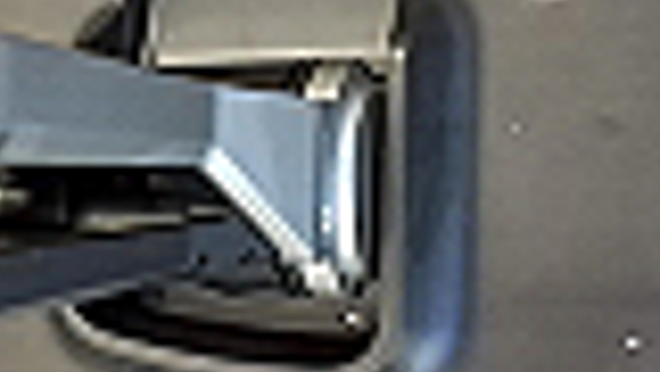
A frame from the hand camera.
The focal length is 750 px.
**How far into the scene is pixel x=639, y=86, counting from the camera?**
39.0 centimetres

**At what distance from the camera does pixel x=391, y=70 appear?**
38.0 centimetres

**Of pixel x=61, y=318 and pixel x=127, y=276, which one is farther from the camera?**
Pixel x=61, y=318

